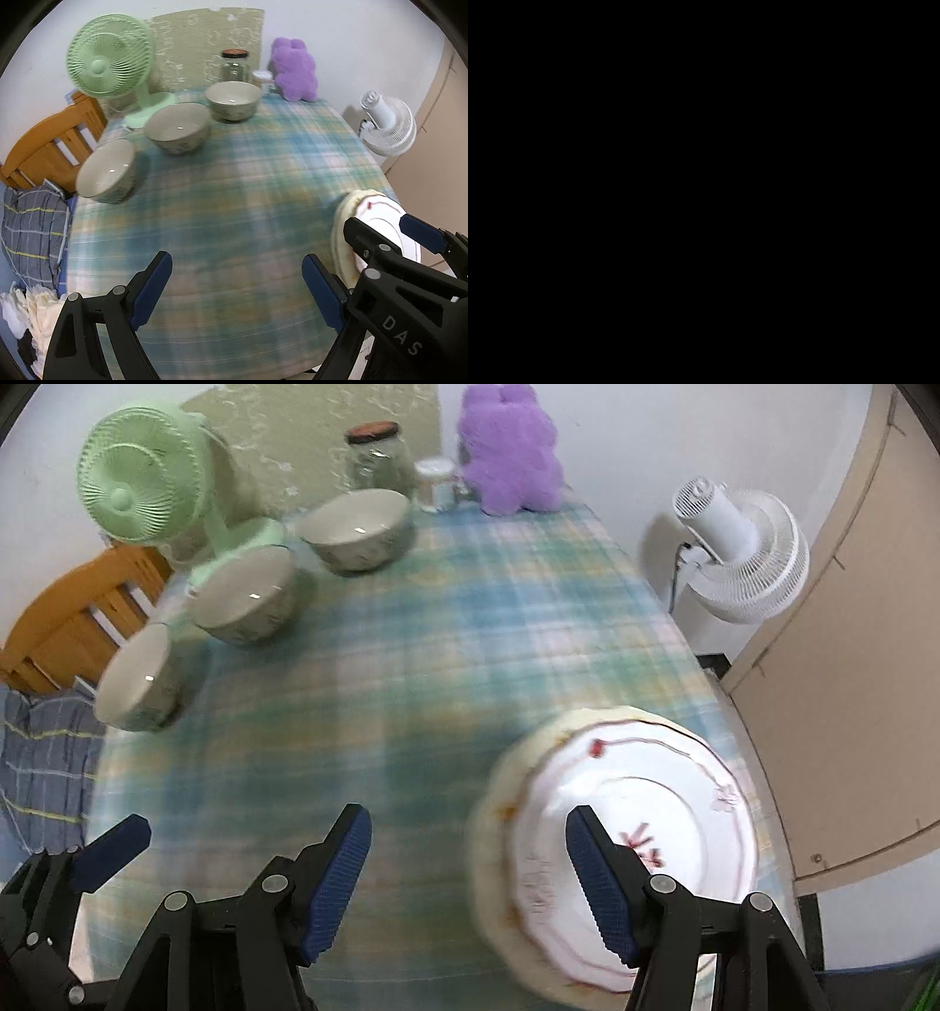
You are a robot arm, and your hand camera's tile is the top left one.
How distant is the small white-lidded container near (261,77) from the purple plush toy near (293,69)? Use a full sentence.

The small white-lidded container near (261,77) lies at a distance from the purple plush toy near (293,69) of about 0.099 m.

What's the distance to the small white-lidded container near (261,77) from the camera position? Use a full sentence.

Seen from the camera, the small white-lidded container near (261,77) lies at a depth of 0.396 m.

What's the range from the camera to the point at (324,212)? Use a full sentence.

In this image, the depth of the point at (324,212) is roughly 0.274 m.

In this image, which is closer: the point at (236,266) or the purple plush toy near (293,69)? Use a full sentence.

Looking at the point at (236,266) and the purple plush toy near (293,69), what sits nearer the lens is the point at (236,266).

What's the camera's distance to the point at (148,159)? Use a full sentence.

The scene depth at the point at (148,159) is 0.329 m.

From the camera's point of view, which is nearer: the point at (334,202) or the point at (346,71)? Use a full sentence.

Between the point at (334,202) and the point at (346,71), the lens is nearest to the point at (334,202).

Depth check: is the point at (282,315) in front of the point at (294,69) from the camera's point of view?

Yes.

